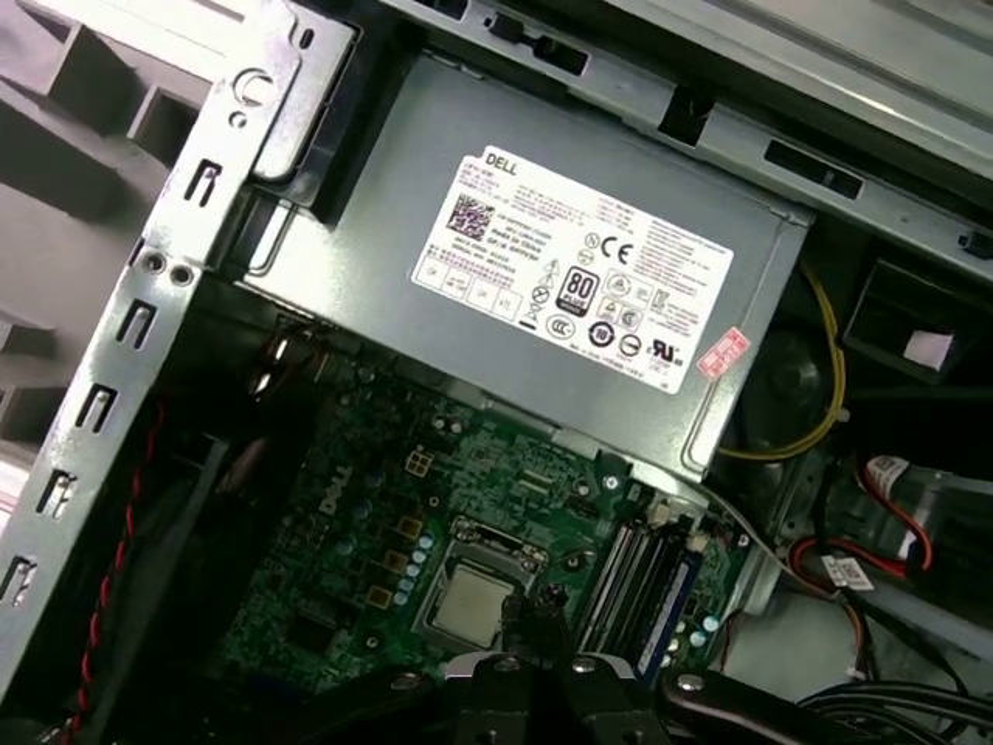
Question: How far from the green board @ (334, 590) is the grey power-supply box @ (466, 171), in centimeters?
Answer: 22.0cm.

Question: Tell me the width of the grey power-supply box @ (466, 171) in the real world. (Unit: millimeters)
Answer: 79mm.

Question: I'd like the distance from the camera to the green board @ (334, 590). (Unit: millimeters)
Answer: 299mm.

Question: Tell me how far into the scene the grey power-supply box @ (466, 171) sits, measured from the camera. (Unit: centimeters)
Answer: 16.4cm.

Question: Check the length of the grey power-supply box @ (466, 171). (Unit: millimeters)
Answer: 115mm.

